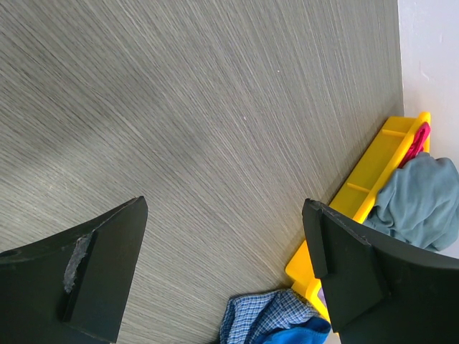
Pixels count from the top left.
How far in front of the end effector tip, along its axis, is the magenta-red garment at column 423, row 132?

25.1 centimetres forward.

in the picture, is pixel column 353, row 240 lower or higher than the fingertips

In the picture, pixel column 353, row 240 appears lower than the fingertips.

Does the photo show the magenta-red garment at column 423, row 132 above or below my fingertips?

In the photo, the magenta-red garment at column 423, row 132 is above the fingertips.

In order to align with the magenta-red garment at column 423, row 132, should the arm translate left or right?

Right, judging by the image.

